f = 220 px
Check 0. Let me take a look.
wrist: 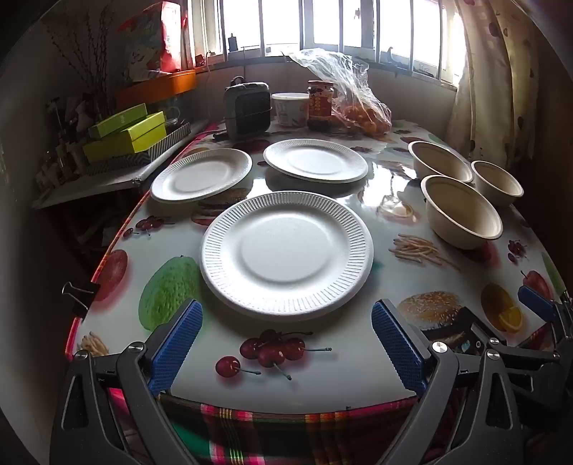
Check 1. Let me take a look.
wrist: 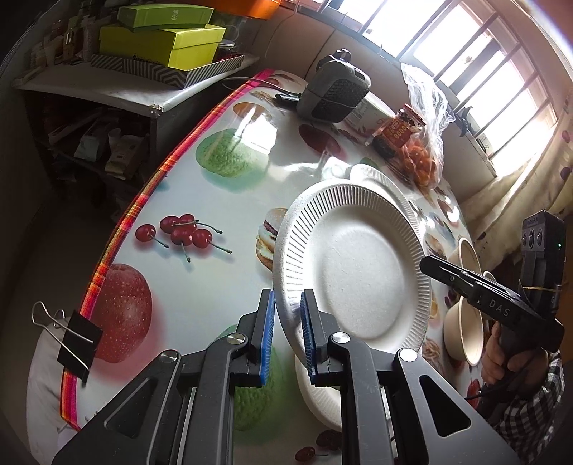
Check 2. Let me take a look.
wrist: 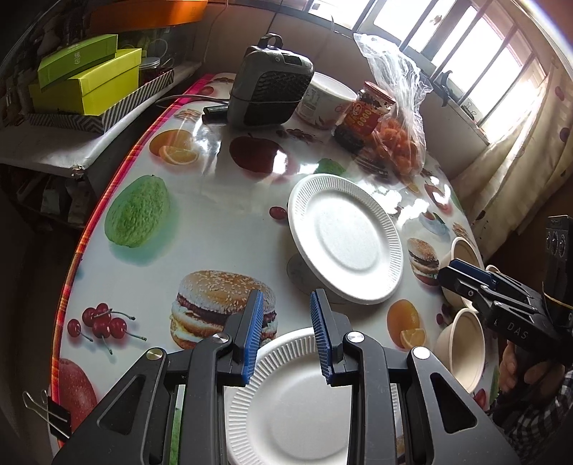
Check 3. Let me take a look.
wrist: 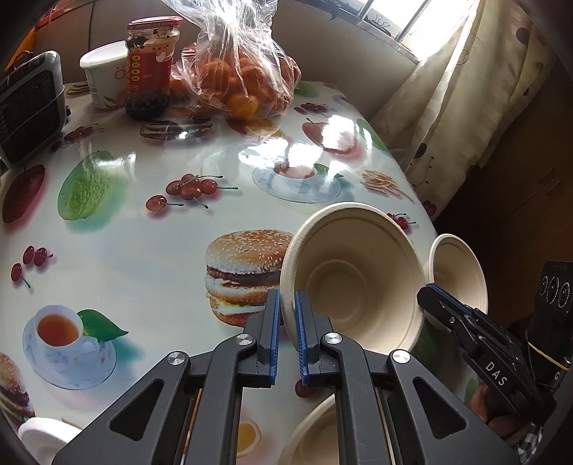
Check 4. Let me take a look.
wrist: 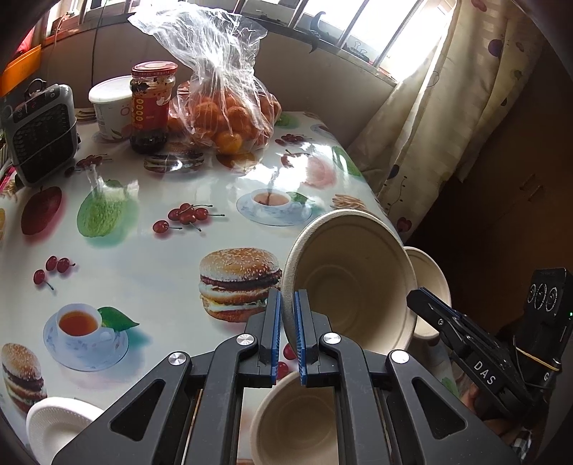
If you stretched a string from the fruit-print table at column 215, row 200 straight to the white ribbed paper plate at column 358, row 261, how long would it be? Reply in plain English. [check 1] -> Going straight from the fruit-print table at column 215, row 200 to the white ribbed paper plate at column 358, row 261 covers 14.4 cm.
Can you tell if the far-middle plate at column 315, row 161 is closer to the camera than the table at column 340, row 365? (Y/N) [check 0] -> N.
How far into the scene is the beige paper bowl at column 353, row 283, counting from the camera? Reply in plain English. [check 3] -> Measured from the camera, the beige paper bowl at column 353, row 283 is 18.6 cm away.
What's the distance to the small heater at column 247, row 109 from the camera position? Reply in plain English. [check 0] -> The range from the camera to the small heater at column 247, row 109 is 42.6 cm.
